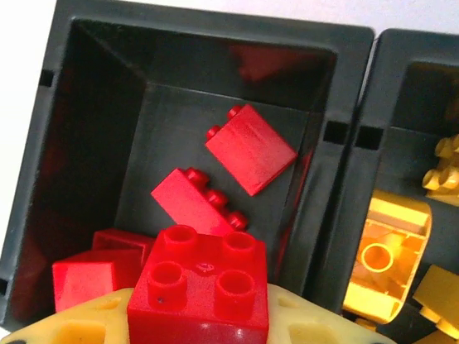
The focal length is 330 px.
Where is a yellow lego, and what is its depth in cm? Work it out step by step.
Position in the image: (397, 227)
Opposite edges: (372, 320), (405, 197)
Size in the image = √((405 − 372)² + (320 − 197)²) = 127 px
Real size ≈ 6.0 cm
Depth = focal length × real size ÷ size in the image = 330 × 6.0 ÷ 127 = 15.6 cm
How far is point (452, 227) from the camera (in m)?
0.159
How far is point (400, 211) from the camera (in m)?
0.147
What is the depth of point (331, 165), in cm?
10.4
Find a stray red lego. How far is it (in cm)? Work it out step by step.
Position in the image: (89, 274)
Opposite edges: (54, 287), (140, 258)
Size in the image = √((140 − 54)² + (287 − 258)²) = 91 px
Real size ≈ 4.4 cm
Depth = focal length × real size ÷ size in the image = 330 × 4.4 ÷ 91 = 16.0 cm
